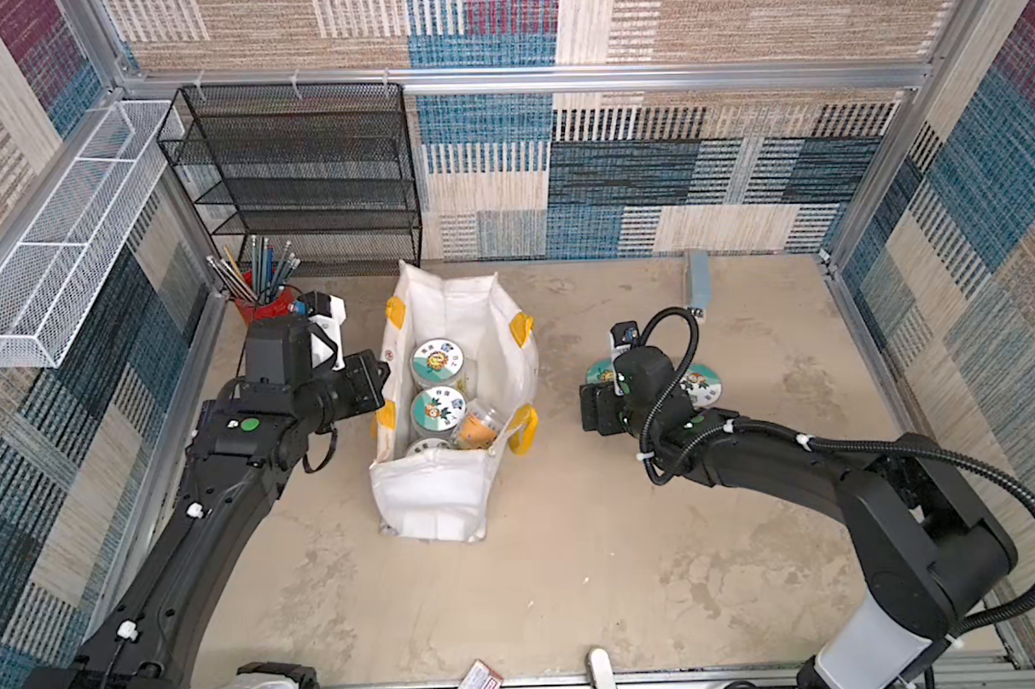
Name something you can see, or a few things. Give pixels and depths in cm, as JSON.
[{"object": "white clip on rail", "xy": [603, 677], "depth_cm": 76.0}, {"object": "pens in cup", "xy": [269, 276], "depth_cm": 106.6}, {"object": "black mesh shelf rack", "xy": [256, 159], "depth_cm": 109.0}]
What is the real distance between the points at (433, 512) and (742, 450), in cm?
44.4
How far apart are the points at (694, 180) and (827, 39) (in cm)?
29.0
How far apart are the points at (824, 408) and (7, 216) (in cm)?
114.6
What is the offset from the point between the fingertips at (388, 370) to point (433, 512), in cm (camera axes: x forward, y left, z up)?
7.4, -4.8, -20.1
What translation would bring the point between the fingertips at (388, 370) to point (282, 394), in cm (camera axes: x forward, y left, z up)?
-21.1, 6.1, -0.8
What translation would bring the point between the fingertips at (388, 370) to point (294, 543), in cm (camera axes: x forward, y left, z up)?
9.0, 14.7, -24.9
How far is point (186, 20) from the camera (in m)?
0.895
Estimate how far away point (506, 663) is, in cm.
80.3
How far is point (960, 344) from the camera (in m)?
0.949
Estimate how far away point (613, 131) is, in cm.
106.3
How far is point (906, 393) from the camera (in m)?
1.079
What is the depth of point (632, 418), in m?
0.798
